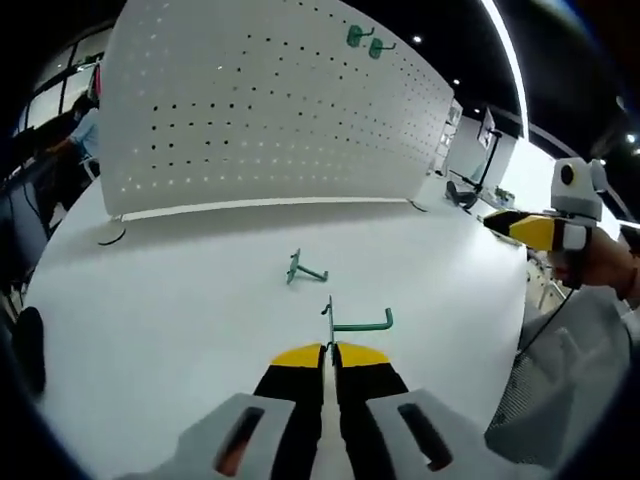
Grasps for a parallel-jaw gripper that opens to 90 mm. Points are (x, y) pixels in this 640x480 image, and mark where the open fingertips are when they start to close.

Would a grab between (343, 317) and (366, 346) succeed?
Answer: Yes

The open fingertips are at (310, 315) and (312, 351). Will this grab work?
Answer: No

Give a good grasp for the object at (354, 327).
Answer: [[353, 318], [360, 346]]

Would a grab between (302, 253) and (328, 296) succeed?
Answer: No

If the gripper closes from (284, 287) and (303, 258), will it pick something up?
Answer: Yes

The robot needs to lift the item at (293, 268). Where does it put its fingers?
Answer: [[266, 278], [325, 264]]

